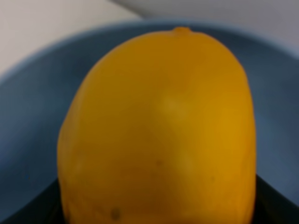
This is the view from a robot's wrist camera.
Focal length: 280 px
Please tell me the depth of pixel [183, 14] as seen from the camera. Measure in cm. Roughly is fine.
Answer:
~21 centimeters.
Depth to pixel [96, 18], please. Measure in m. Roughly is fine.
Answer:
~0.26 meters.
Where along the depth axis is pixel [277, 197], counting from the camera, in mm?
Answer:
~102 millimeters.
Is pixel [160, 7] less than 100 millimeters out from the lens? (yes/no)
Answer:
No.
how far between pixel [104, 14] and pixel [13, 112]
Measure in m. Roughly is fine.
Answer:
~0.14 meters.
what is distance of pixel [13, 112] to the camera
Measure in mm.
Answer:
~153 millimeters.
